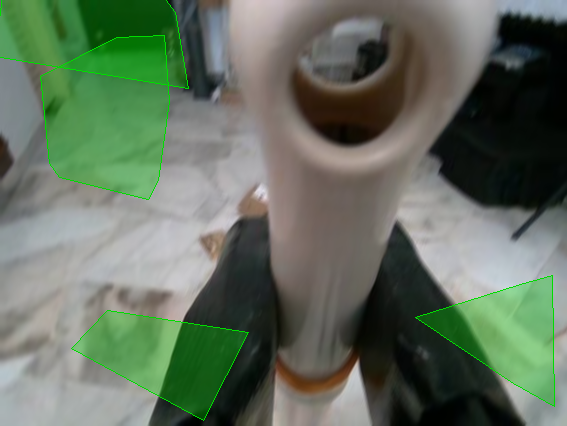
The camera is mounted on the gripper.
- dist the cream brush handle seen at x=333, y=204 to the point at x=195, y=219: 136.0 centimeters
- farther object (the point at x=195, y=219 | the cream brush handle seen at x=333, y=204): The point at x=195, y=219
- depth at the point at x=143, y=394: 83.2 centimeters
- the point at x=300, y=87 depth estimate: 6.1 centimeters
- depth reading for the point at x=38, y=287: 108.2 centimeters
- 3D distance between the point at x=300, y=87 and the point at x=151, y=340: 101.5 centimeters
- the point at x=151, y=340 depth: 94.1 centimeters
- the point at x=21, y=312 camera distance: 100.8 centimeters
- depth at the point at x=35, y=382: 85.2 centimeters
